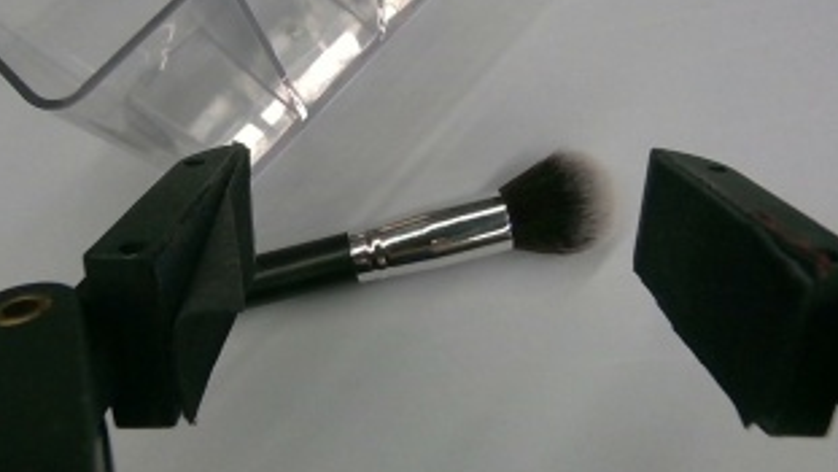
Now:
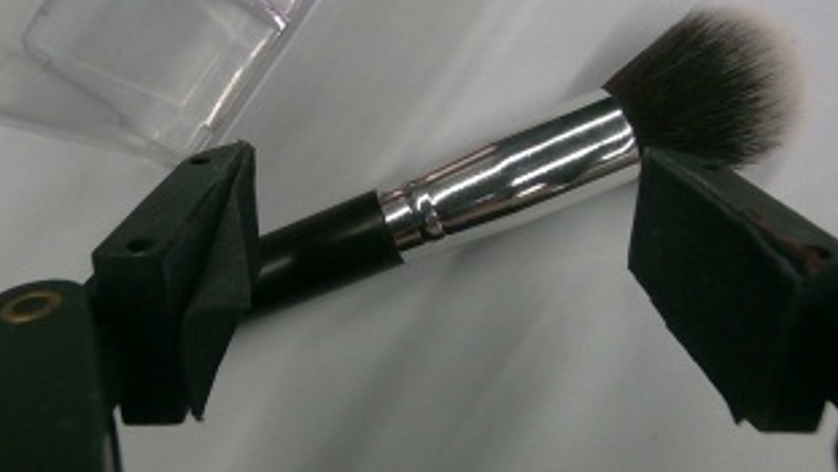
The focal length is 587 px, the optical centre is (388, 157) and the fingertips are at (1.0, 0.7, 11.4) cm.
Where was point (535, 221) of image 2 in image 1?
[447, 267]
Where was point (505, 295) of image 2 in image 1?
[423, 314]
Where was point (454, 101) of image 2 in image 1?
[407, 184]
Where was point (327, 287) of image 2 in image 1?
[307, 290]
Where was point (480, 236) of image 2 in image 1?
[410, 271]
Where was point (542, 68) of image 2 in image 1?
[466, 172]
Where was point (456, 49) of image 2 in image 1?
[414, 150]
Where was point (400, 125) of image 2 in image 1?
[370, 194]
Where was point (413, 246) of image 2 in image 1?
[366, 271]
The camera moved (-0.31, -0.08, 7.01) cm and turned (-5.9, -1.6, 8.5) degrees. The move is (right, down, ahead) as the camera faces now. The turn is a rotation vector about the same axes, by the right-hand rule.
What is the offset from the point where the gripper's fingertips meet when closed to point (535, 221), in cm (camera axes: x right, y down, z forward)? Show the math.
Same point in image 1: (447, 267)
Lens distortion: small
Corrected for the turn = (447, 267) rotated by (5.9, 1.6, -8.5) degrees = (474, 195)
Parallax in x = 474 - 535 = -61 px
Pixels from centre = 474 - 388 = 86 px
Depth = (focal length * move right - pixels from centre * move ahead) / parallax = (587 * (-0.31) - 86 * 7.01) / (-61) = (-181.97 - 602.86) / (-61) = -784.83 / (-61) = 12.9 cm
Right of the camera = (x - centre x) * depth / focal length = (535 - 388) * 12.9 / 587 = 3.2 cm
Down from the camera = (y - centre y) * depth / focal length = (221 - 157) * 12.9 / 587 = 1.4 cm
From the fingertips = (right, down, depth) - fingertips = (3.2, 1.4, 12.9) - (1.0, 0.7, 11.4) = (2.2, 0.7, 1.5) cm
Between the fingers? maybe
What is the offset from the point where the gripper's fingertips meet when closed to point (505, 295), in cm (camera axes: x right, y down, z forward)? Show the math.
Same point in image 1: (423, 314)
Lens distortion: small
Corrected for the turn = (423, 314) rotated by (5.9, 1.6, -8.5) degrees = (457, 243)
Parallax in y = 243 - 295 = -52 px
Pixels from centre = 243 - 157 = 86 px
Depth = (focal length * move down - pixels from centre * move ahead) / parallax = (587 * (-0.08) - 86 * 7.01) / (-52) = (-46.96 - 602.86) / (-52) = -649.82 / (-52) = 12.5 cm
Right of the camera = (x - centre x) * depth / focal length = (505 - 388) * 12.5 / 587 = 2.5 cm
Down from the camera = (y - centre y) * depth / focal length = (295 - 157) * 12.5 / 587 = 2.9 cm
From the fingertips = (right, down, depth) - fingertips = (2.5, 2.9, 12.5) - (1.0, 0.7, 11.4) = (1.5, 2.2, 1.1) cm
Between the fingers? no
